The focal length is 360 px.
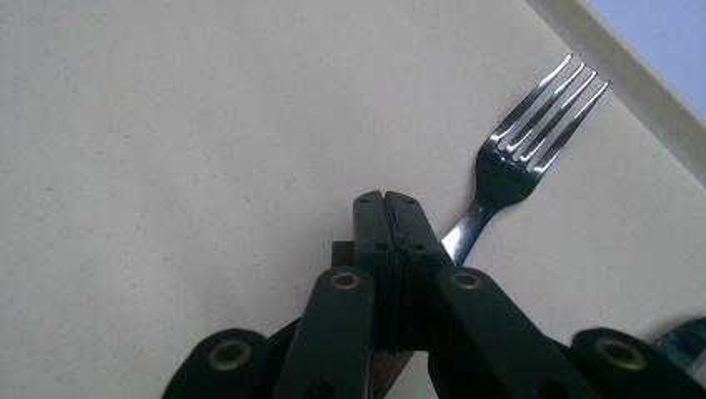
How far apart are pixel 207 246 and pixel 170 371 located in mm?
33

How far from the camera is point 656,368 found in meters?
0.051

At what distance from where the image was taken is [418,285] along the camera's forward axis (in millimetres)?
75

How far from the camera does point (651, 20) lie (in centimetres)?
18.6

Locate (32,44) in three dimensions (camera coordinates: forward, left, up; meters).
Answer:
(0.118, 0.105, 0.051)

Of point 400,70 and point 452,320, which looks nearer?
point 452,320

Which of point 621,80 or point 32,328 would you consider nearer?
point 32,328

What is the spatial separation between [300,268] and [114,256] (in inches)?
2.01

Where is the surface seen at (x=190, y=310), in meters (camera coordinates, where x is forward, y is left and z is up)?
(0.097, 0.044, -0.030)

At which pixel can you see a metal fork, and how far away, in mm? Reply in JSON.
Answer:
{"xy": [528, 128], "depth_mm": 140}

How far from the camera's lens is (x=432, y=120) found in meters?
0.135

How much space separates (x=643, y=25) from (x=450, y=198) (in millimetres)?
157

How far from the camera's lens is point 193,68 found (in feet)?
0.412

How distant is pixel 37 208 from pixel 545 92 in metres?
0.181

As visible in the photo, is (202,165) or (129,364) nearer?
(129,364)

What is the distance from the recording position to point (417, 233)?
0.264 ft

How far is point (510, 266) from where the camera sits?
0.387 ft

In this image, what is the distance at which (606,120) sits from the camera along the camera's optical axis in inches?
5.88
